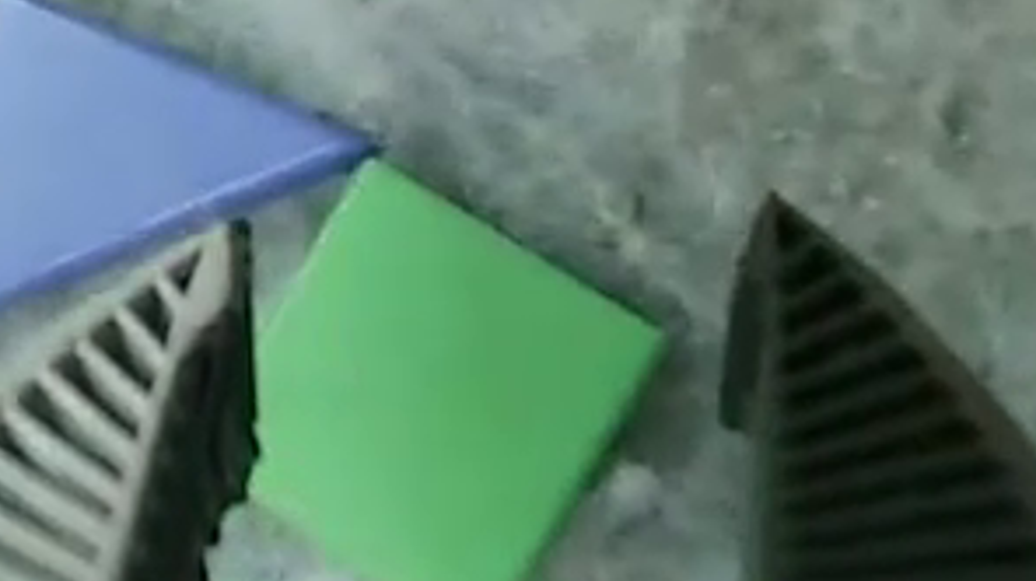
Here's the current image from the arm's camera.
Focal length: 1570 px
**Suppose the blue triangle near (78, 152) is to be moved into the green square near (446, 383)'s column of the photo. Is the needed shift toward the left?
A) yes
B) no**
B

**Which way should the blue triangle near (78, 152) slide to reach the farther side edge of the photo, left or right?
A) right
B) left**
A

